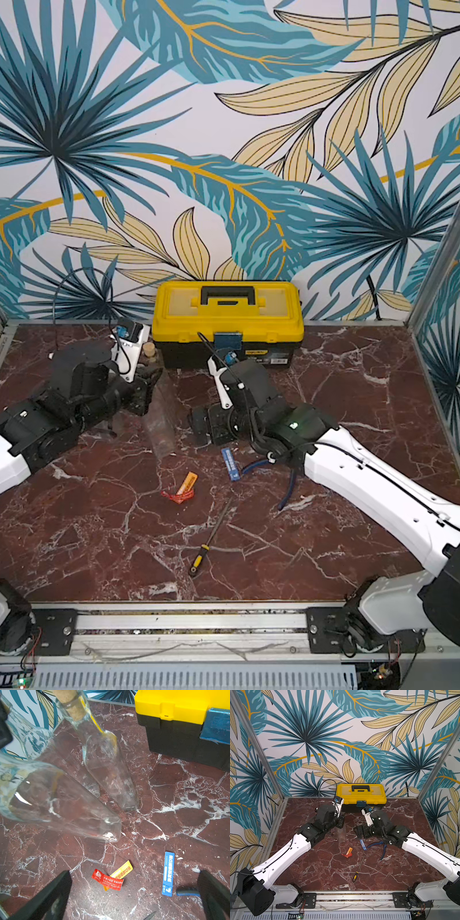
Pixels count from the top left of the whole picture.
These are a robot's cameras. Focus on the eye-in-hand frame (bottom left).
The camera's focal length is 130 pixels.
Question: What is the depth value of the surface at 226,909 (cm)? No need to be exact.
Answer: 6 centimeters

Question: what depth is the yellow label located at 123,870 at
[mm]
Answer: 305 millimeters

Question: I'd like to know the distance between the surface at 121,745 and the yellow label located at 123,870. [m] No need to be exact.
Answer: 0.36 meters

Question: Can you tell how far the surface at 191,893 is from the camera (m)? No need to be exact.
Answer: 0.23 meters

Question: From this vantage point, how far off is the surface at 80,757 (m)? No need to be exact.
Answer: 0.48 meters

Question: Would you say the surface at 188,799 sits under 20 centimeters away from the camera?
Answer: no

